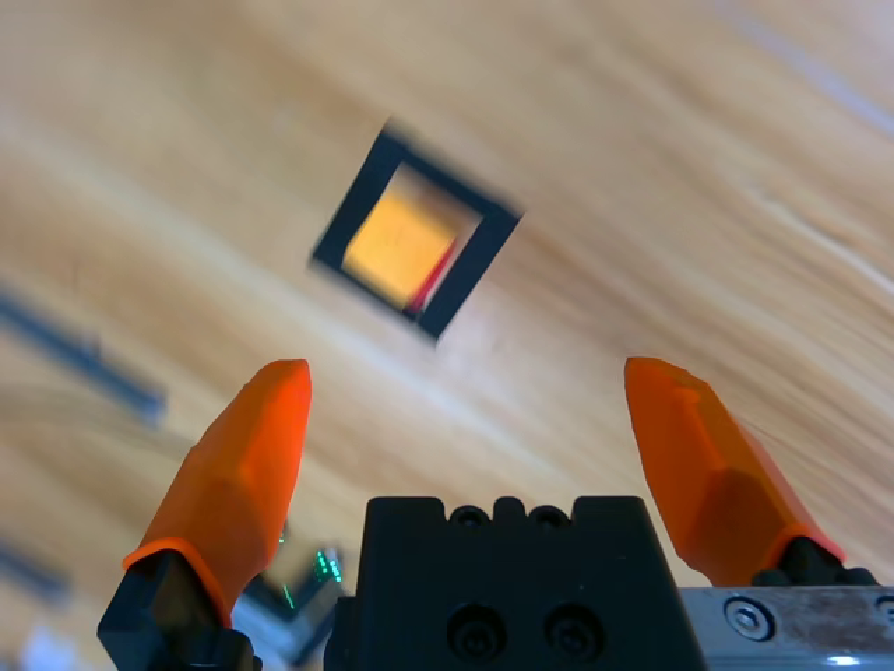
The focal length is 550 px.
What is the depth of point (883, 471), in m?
0.36
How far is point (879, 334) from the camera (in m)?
0.34
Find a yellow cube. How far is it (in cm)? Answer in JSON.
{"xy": [398, 248], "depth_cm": 27.5}
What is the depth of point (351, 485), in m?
0.40
